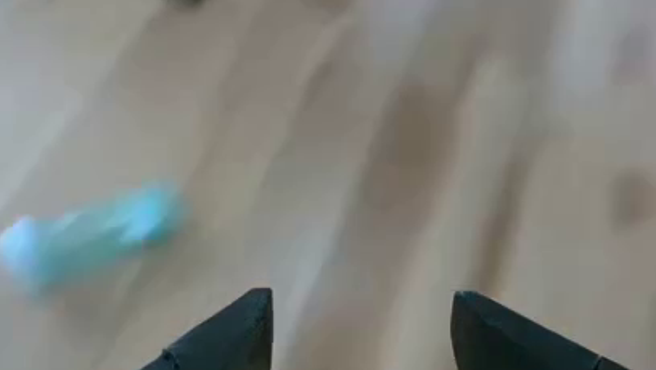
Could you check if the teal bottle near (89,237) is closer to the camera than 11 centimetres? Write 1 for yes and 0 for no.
0

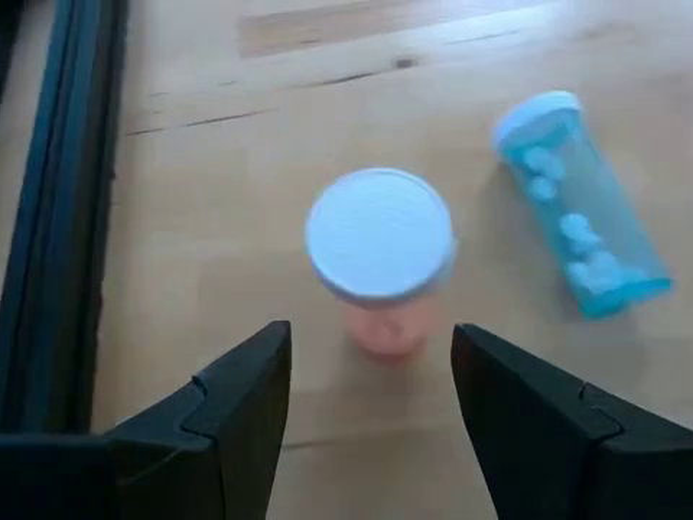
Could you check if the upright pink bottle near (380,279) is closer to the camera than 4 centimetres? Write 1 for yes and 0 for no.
0

